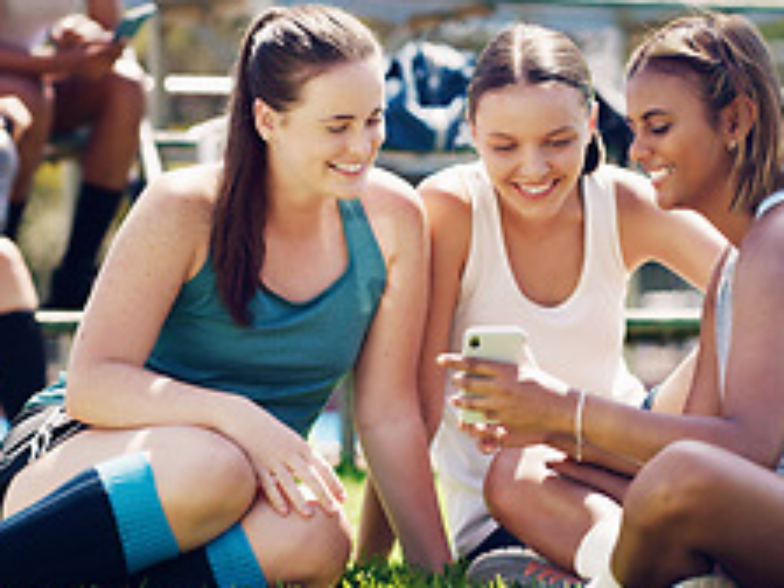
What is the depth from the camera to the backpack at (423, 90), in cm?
593.4
